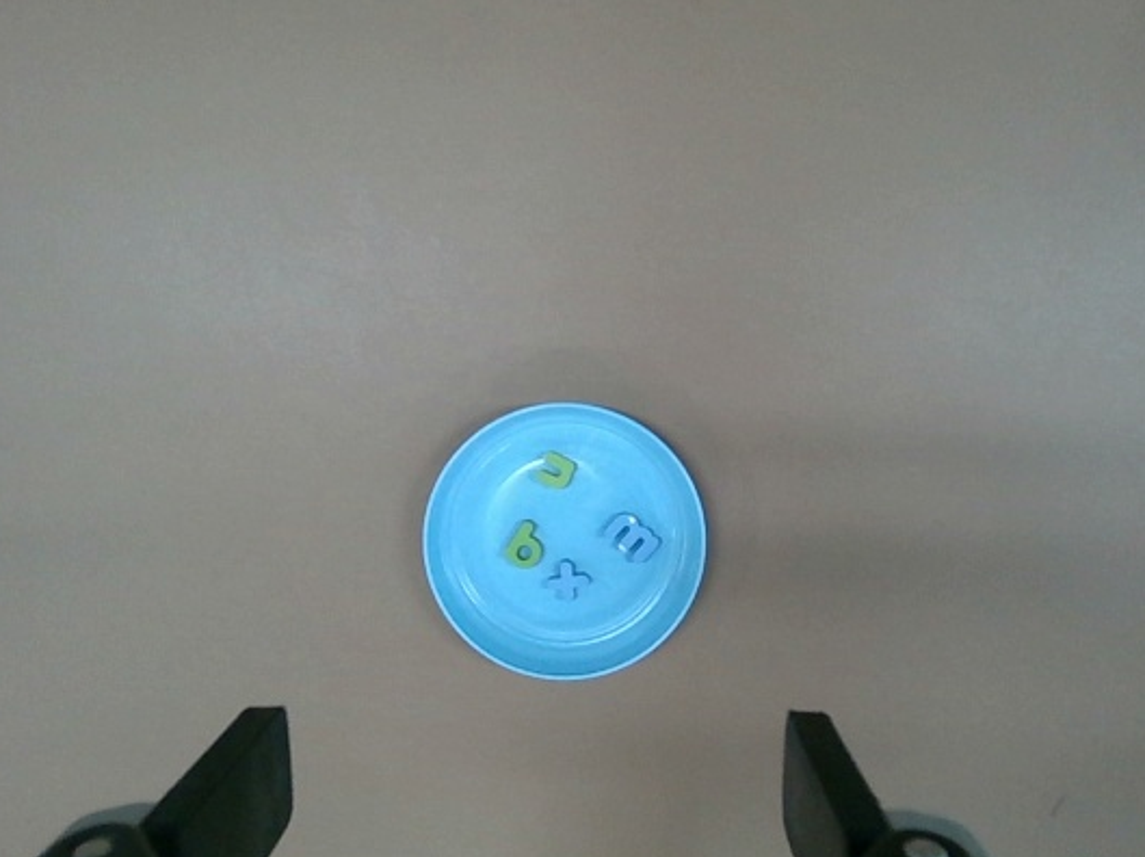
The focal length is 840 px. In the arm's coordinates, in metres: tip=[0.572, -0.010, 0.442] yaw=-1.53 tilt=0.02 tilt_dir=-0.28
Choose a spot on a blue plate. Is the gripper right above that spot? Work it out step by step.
Blue plate: at (566, 529)
Where the gripper would land: (572, 485)
Gap right in the image ~ -0.005 m
Gap up in the image ~ -0.033 m
Image right, in the arm's axes = (cos(yaw), sin(yaw)) = (cos(-1.53), sin(-1.53)) = (0.041, -0.999)
Image up, in the arm's axes = (-sin(yaw), cos(yaw)) = (0.999, 0.041)
Move = gap right * image right + gap up * image up = -0.005 * (0.041, -0.999) + (-0.033) * (0.999, 0.041) = (-0.033, 0.004) m
New position = tip + move = (0.572, -0.010) + (-0.033, 0.004) = (0.539, -0.006) m
Distance to move = sqrt((-0.033)**2 + 0.004**2) = 0.033 m
Lined up (within 0.02 m)? 0.033 >= 0.02, so no
